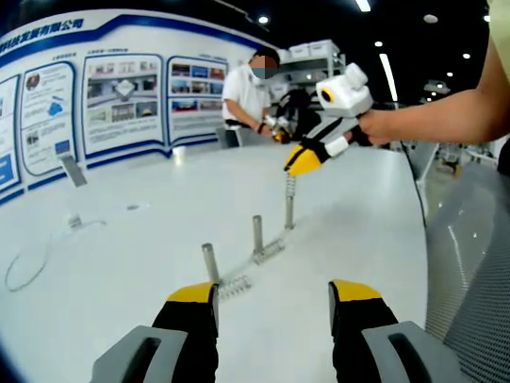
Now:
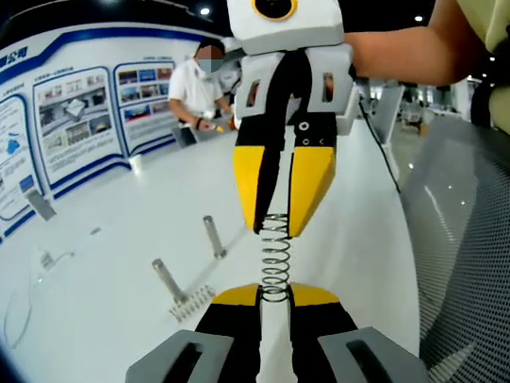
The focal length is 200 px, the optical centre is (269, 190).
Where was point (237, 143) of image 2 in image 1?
moved
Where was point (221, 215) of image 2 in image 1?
[263, 218]
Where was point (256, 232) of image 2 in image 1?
moved
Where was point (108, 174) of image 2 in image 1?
[146, 158]
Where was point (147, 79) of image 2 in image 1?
[199, 76]
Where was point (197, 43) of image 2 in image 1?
[253, 50]
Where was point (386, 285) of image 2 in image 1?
[400, 302]
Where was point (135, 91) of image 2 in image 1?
[185, 84]
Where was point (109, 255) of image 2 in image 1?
[147, 231]
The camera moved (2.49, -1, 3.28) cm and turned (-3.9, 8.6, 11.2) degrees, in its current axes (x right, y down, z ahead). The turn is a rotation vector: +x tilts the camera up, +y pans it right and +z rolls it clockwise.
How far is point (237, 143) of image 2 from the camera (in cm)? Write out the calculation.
In image 1: it moved, so can't triangulate
Estimated depth ~ 11.5 cm
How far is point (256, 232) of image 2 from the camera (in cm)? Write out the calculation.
In image 1: it moved, so can't triangulate
Estimated depth ~ 10.7 cm
